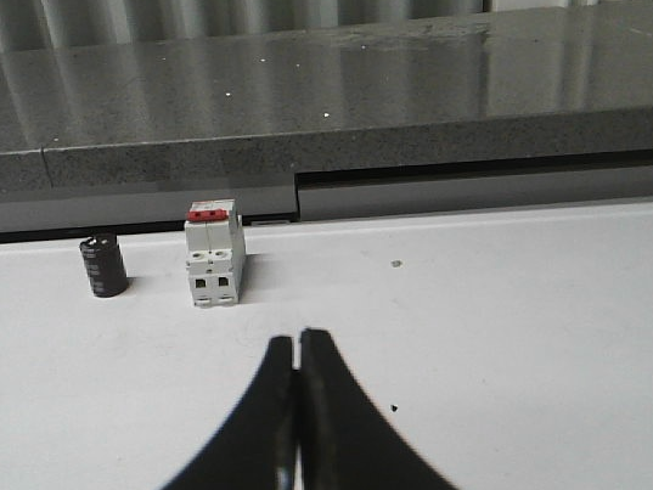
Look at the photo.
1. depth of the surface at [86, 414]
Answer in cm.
37.5 cm.
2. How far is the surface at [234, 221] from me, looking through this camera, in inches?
18.8 in.
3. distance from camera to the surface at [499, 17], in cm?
102.2 cm.
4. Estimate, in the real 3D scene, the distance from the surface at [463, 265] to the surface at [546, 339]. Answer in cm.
10.6 cm.
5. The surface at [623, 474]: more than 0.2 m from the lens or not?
Yes.
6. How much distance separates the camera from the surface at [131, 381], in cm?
39.9 cm.
